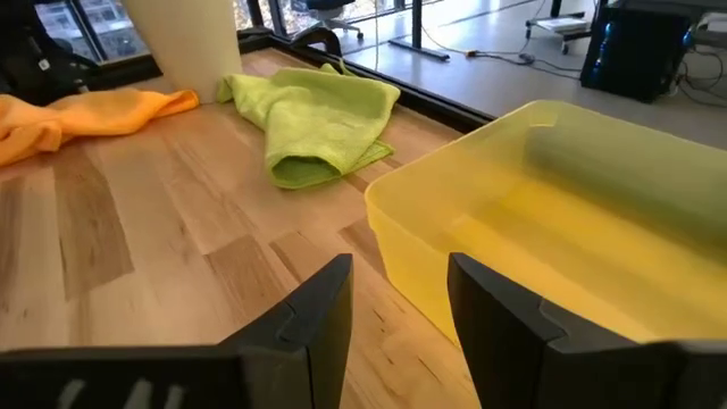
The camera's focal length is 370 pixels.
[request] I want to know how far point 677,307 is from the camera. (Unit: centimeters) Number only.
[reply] 20.7
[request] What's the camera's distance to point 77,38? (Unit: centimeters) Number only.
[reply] 267.9
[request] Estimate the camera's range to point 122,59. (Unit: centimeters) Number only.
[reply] 63.0
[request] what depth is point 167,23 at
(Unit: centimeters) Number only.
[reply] 42.8
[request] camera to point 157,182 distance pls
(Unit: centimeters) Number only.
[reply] 35.7
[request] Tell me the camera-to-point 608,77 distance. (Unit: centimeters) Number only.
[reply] 257.0
